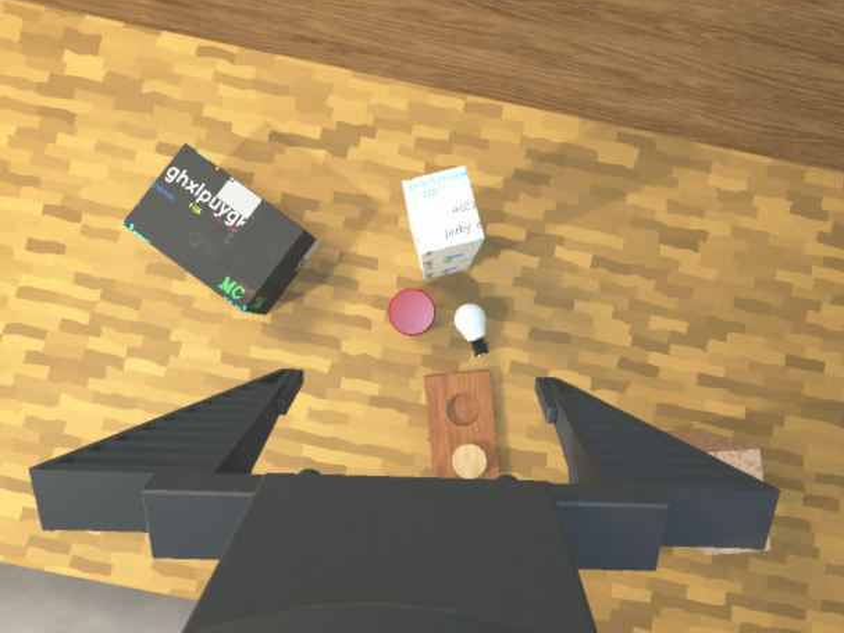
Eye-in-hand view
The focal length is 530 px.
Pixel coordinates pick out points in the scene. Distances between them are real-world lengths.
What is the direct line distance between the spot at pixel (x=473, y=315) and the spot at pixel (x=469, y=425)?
approximately 4.1 inches
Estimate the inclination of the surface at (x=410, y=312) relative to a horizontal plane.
approximately 0°
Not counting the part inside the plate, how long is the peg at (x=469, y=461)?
approximately 0.4 inches
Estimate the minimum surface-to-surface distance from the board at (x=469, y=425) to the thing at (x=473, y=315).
approximately 0.5 inches
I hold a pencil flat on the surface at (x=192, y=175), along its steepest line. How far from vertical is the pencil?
approximately 90°
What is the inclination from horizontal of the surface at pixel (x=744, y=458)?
approximately 1°
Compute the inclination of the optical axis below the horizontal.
approximately 88°
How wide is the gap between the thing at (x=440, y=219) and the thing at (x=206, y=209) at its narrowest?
approximately 3.5 inches
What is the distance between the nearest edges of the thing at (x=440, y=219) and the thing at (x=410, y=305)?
approximately 0.5 inches
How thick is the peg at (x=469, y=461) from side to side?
approximately 1.2 inches
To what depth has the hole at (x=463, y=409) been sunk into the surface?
approximately 0.3 inches
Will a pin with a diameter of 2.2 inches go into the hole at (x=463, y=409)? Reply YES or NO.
NO
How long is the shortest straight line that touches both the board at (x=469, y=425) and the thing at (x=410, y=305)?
approximately 1.6 inches
